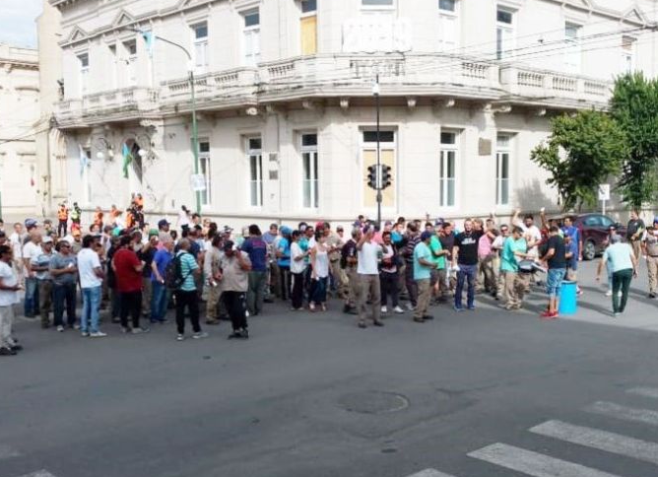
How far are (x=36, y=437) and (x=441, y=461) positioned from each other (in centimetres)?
411

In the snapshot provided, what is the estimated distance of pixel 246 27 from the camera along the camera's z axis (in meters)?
28.7

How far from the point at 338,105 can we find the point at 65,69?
69.1 feet

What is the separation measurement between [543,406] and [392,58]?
1764 cm

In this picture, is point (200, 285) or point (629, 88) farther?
point (629, 88)

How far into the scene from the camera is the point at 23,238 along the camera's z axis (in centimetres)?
1610

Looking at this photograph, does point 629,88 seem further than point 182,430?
Yes

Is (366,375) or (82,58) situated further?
(82,58)

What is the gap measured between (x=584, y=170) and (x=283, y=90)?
11461 mm

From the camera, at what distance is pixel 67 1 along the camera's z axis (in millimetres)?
37853

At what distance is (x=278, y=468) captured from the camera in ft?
21.5

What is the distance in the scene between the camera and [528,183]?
1179 inches

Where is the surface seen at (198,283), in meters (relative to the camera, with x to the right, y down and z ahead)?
(-2.70, 0.93, 15.19)

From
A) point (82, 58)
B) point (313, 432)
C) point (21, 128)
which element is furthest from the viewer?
point (21, 128)

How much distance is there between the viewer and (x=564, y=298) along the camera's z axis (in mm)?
14771

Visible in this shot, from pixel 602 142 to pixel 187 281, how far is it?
18929 mm

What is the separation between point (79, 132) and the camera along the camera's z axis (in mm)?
38001

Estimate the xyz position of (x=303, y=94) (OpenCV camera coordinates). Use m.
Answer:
(-0.83, -4.72, 24.30)

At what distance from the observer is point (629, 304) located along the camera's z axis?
16020 millimetres

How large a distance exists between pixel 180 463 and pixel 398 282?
9.39 metres

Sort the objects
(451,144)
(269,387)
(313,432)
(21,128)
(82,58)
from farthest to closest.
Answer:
(21,128), (82,58), (451,144), (269,387), (313,432)

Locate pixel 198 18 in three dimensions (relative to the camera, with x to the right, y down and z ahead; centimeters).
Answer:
(-533, -899, 3024)

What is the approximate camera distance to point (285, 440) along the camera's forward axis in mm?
7335
